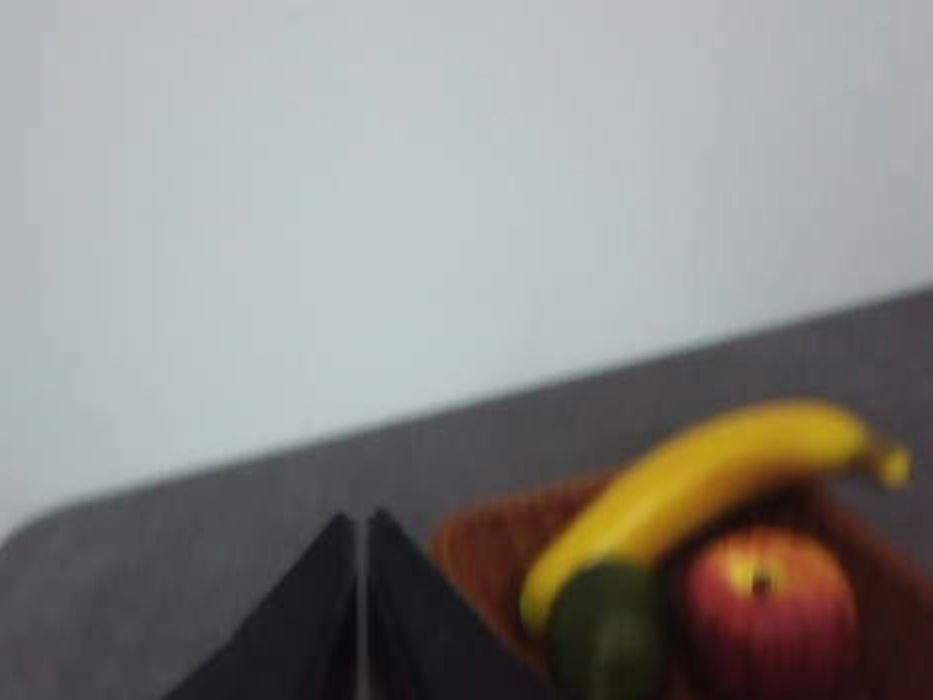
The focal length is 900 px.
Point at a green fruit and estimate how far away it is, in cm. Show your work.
Pixel: (608, 625)
Opposite edges: (548, 639), (668, 639)
Span in pixels = 668 - 548 = 120 px
True span ≈ 5.1 cm
Depth = focal length × true span / span in pixels = 900 × 5.1 / 120 = 38.2 cm
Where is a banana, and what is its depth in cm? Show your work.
Pixel: (750, 451)
Opposite edges: (533, 564), (867, 426)
Span in pixels = √((867 - 533)² + (564 - 426)²) = 361 px
True span ≈ 16.9 cm
Depth = focal length × true span / span in pixels = 900 × 16.9 / 361 = 42.1 cm
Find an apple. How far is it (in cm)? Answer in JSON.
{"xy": [772, 615], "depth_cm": 36.0}
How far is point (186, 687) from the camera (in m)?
0.081
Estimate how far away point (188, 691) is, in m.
0.080
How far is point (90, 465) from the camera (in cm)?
74.8
